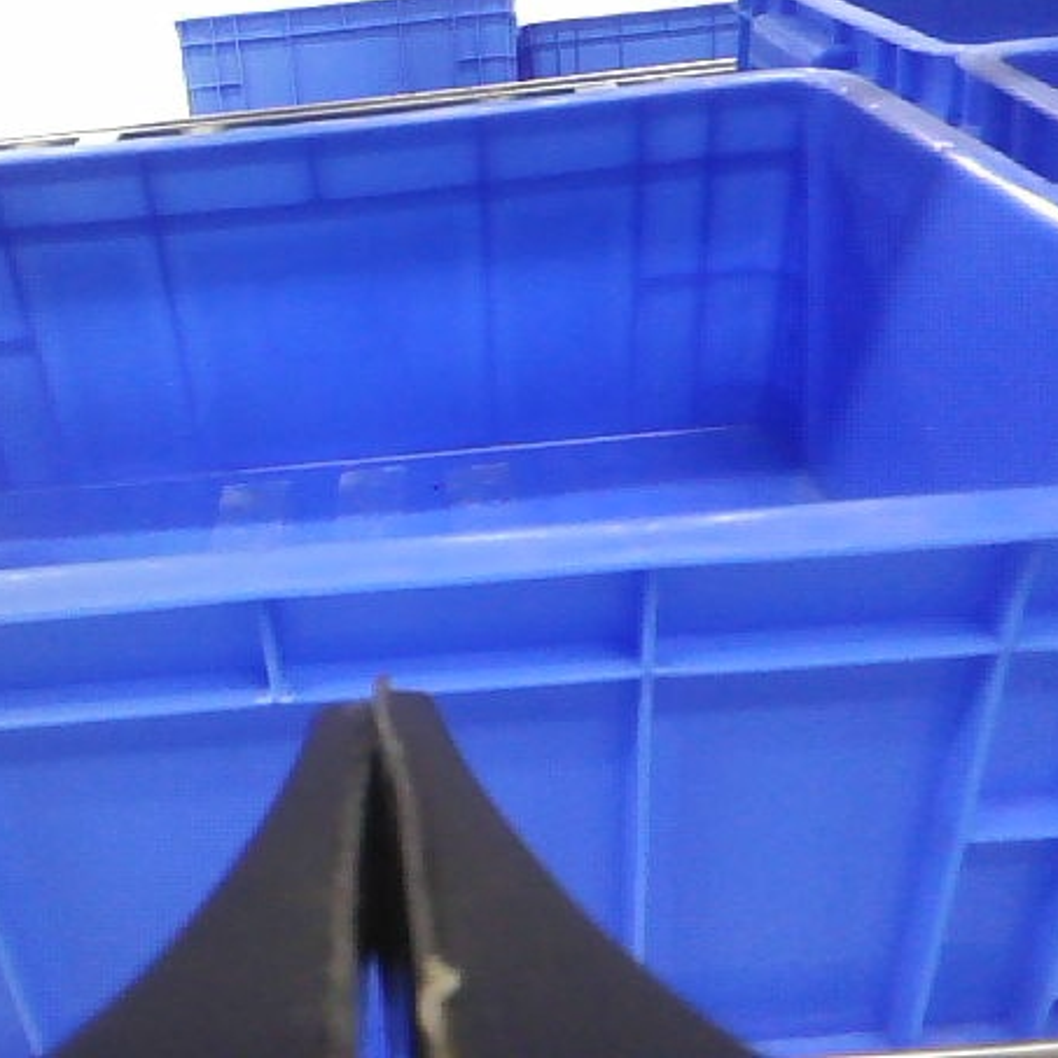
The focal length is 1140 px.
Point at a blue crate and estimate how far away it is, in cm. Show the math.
Location: (409, 43)
Edges: (184, 68), (514, 33)
Span in the image = √((514 − 184)² + (68 − 33)²) = 332 px
Real span ≈ 38.9 cm
Distance from the camera = focal length × real span / span in the image = 1140 × 38.9 / 332 = 133.6 cm
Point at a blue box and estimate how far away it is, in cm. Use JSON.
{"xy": [669, 36], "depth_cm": 160.8}
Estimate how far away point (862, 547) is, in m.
0.191
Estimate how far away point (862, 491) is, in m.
0.431
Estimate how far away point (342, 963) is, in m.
0.071
